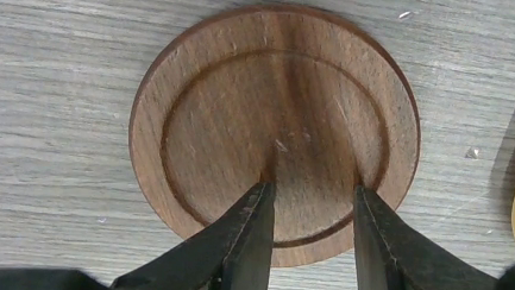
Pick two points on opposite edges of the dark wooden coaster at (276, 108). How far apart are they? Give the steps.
Physical span ≈ 8.8 cm
Edges: (139, 87), (414, 175)
Span in the image = √((414 - 139)² + (175 - 87)²) = 289 px
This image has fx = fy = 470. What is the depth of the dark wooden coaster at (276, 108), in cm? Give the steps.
Depth = focal length × physical span / span in the image = 470 × 8.8 / 289 = 14.3 cm
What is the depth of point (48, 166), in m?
0.147
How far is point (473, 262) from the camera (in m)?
0.179
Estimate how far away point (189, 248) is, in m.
0.091
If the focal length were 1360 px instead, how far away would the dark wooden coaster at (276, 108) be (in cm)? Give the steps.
Depth = focal length × physical span / span in the image = 1360 × 8.8 / 289 = 41.4 cm
